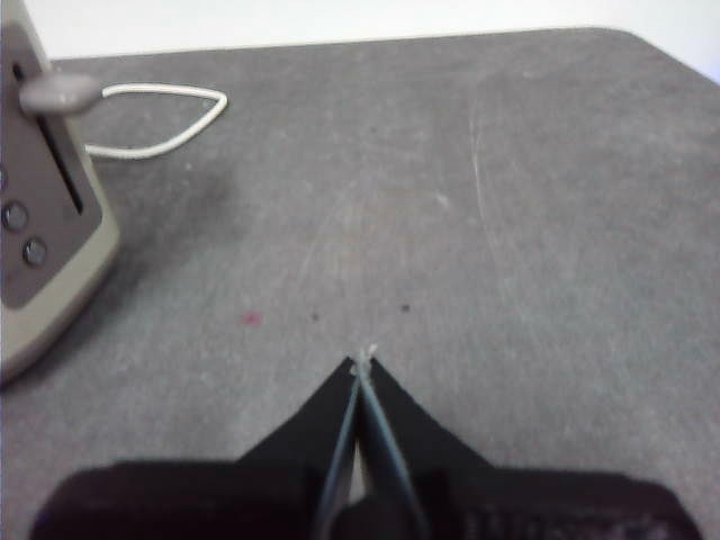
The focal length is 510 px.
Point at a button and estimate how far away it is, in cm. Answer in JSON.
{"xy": [14, 213], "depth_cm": 22.9}
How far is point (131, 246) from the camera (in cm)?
34.7
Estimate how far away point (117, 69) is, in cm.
62.6
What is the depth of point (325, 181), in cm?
40.7
